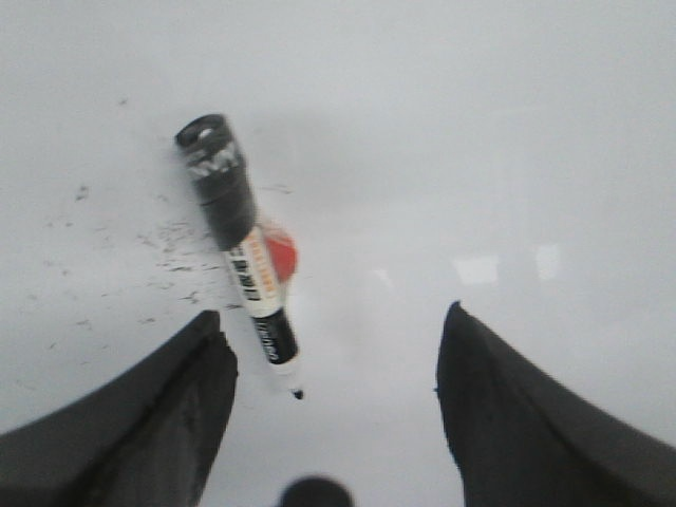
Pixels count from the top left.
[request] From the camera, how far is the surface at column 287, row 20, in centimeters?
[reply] 17.6
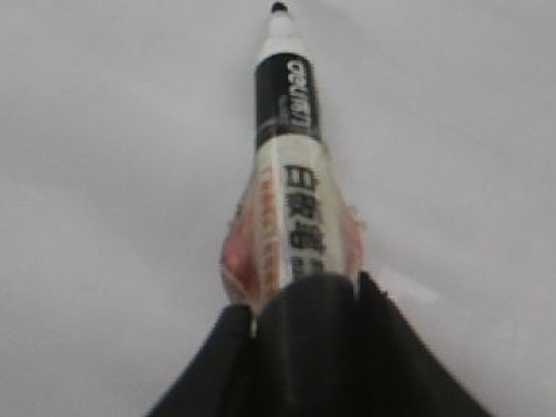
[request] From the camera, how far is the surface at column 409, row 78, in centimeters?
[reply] 19.6
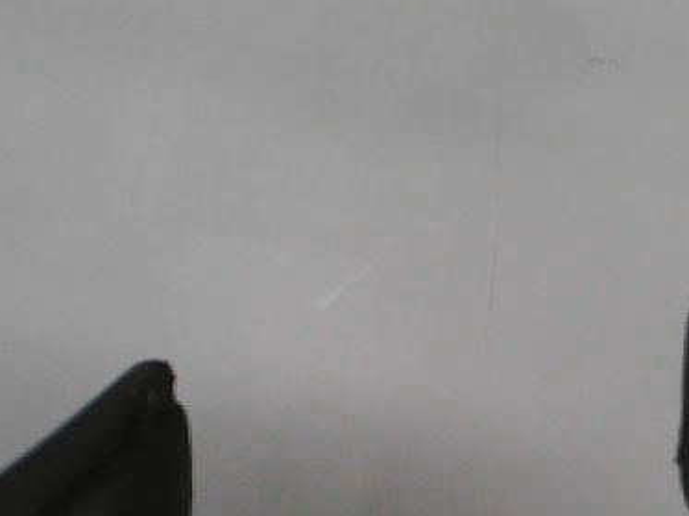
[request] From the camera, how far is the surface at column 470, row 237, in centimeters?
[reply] 32.7
